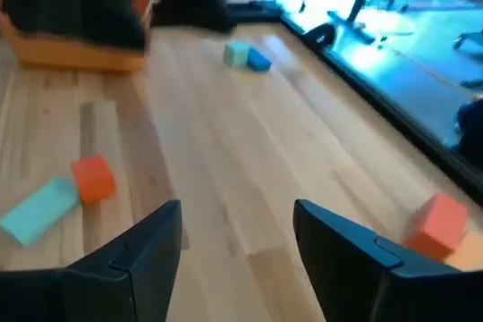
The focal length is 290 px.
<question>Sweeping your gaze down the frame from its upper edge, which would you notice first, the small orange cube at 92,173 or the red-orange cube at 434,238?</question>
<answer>The small orange cube</answer>
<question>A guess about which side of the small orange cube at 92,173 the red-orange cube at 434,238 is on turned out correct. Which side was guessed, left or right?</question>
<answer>Right</answer>
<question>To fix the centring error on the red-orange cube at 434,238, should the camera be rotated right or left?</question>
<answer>Right</answer>
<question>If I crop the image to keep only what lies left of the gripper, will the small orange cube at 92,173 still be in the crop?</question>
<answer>Yes</answer>
